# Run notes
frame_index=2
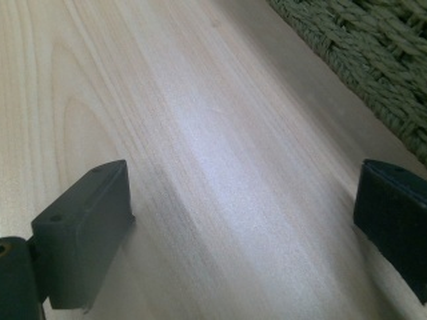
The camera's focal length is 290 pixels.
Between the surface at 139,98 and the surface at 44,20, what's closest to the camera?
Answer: the surface at 139,98
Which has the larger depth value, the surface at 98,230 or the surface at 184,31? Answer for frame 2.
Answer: the surface at 184,31
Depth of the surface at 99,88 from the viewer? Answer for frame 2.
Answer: 133 millimeters
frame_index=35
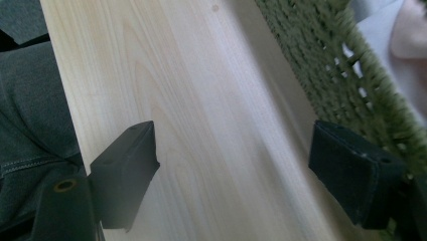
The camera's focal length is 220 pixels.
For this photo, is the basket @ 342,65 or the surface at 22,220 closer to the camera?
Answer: the basket @ 342,65
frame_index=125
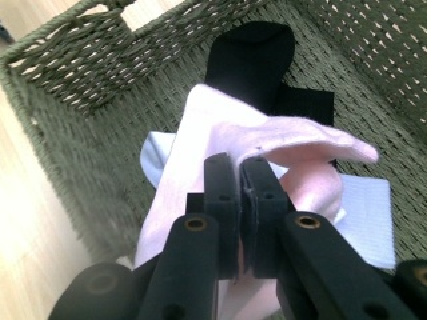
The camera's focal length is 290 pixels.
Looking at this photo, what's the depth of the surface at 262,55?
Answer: 265 millimeters
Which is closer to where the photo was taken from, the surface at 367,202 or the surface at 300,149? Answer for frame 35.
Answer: the surface at 367,202
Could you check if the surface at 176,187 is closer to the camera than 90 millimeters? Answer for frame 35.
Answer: nope
